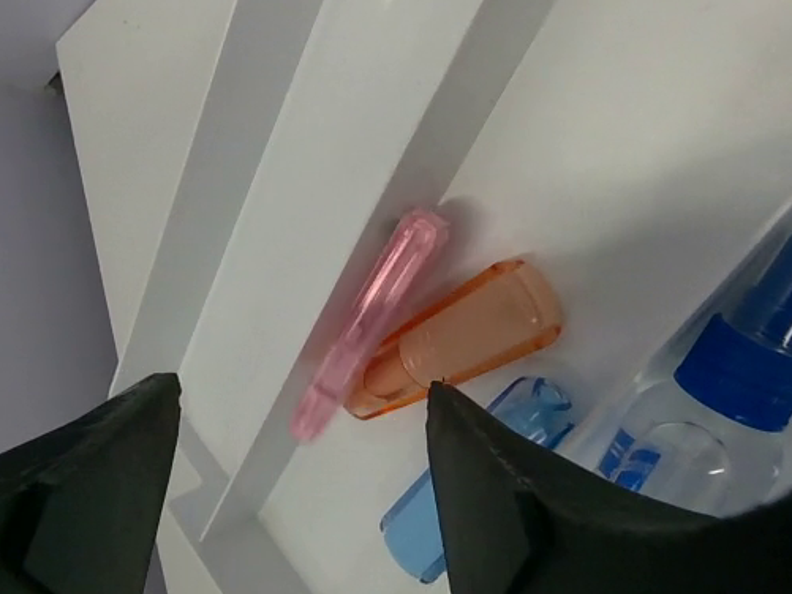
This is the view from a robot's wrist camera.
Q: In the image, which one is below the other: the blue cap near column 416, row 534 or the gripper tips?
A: The blue cap near column 416, row 534
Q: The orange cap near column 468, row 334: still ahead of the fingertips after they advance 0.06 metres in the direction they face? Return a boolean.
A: False
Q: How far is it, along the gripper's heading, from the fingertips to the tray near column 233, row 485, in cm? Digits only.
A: 3.0
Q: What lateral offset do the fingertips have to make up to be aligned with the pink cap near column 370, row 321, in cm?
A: right: 2.0
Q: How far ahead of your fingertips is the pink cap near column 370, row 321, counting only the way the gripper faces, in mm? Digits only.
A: 45
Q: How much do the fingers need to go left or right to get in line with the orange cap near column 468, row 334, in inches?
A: right: 1.9
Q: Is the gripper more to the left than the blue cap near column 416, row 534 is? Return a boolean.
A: True
